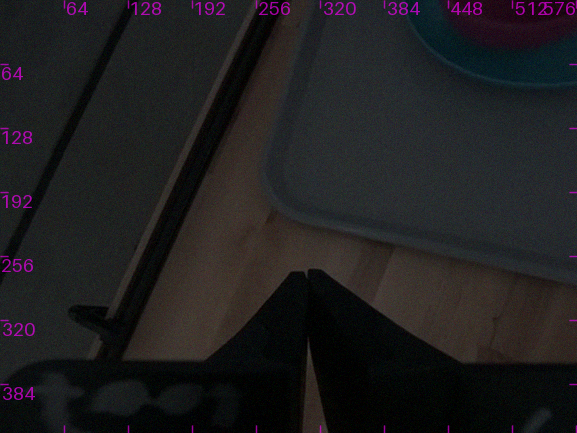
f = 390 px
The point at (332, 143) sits 409mm from the camera.
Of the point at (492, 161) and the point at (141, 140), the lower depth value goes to the point at (492, 161).
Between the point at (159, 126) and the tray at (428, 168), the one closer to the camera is the tray at (428, 168).
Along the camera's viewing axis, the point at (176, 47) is 1745mm out.
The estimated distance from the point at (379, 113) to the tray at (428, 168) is 78mm.
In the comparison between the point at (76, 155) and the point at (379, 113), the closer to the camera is the point at (379, 113).
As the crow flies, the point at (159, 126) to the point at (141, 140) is 99mm.
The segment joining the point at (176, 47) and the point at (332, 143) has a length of 1604mm.
